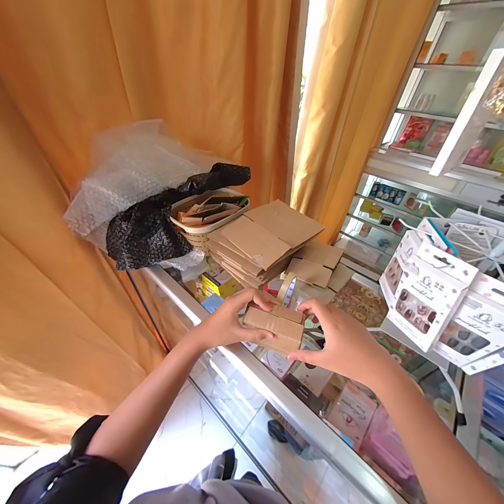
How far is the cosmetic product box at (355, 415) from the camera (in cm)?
47.6
